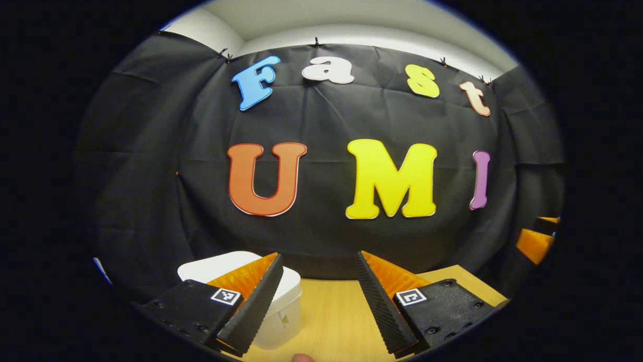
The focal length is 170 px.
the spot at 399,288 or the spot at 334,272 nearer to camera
The spot at 399,288.
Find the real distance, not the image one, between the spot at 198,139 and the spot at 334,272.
About 838 mm.
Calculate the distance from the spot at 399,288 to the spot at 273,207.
About 519 mm.
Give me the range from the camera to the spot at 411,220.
About 491 mm.
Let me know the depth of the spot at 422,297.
About 52 mm.
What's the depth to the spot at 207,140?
About 573 mm.
